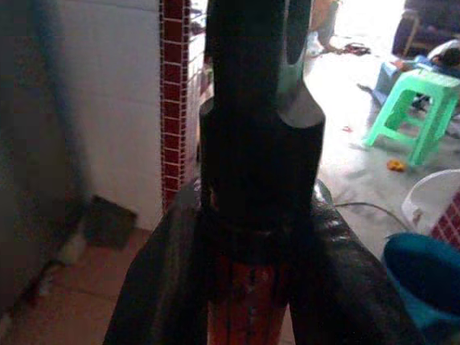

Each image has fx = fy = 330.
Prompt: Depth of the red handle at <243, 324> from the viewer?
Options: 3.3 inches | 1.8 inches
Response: 3.3 inches

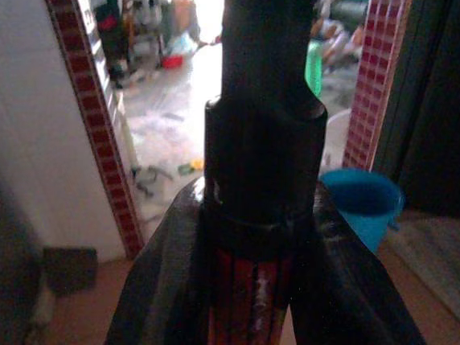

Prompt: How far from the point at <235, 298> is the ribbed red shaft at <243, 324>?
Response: 0.4 inches

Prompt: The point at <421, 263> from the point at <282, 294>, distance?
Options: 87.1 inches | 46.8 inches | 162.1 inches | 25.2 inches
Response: 46.8 inches

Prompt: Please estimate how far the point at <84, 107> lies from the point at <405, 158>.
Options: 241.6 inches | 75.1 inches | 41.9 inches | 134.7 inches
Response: 41.9 inches

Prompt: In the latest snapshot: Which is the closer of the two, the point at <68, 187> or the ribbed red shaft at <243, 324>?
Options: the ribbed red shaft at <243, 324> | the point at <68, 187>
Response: the ribbed red shaft at <243, 324>

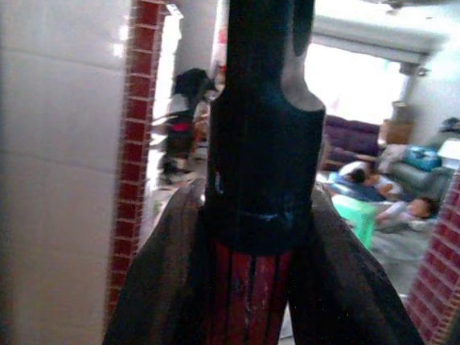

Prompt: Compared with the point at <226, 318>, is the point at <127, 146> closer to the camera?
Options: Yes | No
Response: No

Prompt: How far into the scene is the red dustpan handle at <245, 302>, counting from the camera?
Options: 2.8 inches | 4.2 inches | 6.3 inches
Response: 2.8 inches

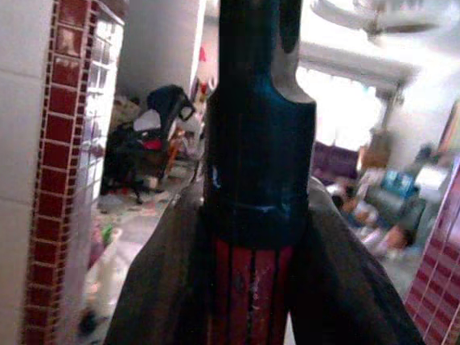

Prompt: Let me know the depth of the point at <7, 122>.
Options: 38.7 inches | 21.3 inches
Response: 21.3 inches

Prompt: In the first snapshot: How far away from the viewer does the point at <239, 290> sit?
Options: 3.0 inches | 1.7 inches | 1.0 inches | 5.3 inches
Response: 3.0 inches

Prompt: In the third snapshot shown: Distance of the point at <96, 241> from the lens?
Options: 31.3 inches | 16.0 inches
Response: 31.3 inches

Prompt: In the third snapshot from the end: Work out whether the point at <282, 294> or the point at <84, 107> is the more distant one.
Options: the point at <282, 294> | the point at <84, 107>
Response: the point at <84, 107>

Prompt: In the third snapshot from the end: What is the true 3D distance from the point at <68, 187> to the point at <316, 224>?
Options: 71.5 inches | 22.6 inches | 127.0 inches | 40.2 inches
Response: 40.2 inches

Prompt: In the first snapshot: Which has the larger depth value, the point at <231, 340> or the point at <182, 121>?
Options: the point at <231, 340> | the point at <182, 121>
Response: the point at <182, 121>

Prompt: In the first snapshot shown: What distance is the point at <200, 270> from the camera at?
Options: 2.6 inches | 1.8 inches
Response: 2.6 inches

